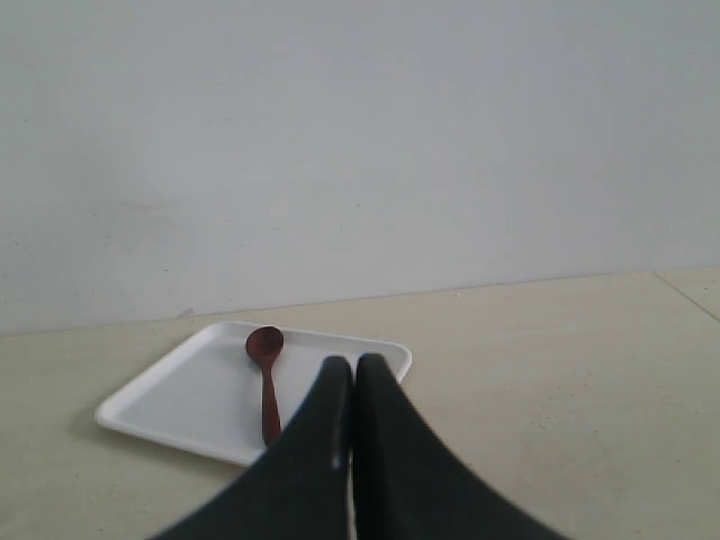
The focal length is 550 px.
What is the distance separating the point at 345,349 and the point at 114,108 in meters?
0.369

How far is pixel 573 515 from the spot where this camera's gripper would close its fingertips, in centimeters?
32.3

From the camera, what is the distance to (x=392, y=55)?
599mm

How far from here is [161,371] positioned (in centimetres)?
58.3

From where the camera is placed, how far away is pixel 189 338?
0.628 metres

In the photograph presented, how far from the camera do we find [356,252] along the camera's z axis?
0.688 m

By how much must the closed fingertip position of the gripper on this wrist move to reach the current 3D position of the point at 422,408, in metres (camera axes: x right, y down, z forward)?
(0.058, 0.111, 0.370)

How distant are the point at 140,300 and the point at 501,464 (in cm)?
48.7

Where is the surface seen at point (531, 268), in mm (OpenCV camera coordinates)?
(220, 27, 704)

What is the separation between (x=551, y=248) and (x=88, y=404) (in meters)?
0.549

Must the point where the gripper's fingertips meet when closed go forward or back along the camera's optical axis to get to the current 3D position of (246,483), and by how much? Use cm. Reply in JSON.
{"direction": "back", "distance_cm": 5.0}

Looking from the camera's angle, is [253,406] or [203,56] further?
[203,56]

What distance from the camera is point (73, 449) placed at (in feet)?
1.598

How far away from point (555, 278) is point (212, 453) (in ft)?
1.539

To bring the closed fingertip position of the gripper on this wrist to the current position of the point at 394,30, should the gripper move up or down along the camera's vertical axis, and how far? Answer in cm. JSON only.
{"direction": "up", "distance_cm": 26.0}

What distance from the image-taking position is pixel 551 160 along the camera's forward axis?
0.650m

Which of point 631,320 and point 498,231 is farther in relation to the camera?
point 498,231

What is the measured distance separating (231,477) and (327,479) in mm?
404

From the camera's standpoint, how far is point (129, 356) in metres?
0.633

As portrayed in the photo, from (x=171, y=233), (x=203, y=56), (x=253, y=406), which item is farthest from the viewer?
(x=171, y=233)

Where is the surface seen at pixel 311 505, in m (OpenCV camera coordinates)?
(-0.005, 0.030, 0.065)

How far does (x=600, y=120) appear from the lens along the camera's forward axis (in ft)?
2.078

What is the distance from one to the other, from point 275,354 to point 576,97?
1.426 ft

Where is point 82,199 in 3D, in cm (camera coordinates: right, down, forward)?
(-32.4, -5.6, 65.8)

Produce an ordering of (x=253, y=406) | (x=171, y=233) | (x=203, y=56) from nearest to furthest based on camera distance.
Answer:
(x=253, y=406) → (x=203, y=56) → (x=171, y=233)

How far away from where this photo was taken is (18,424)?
53.0 centimetres

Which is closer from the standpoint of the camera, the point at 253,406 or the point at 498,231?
the point at 253,406
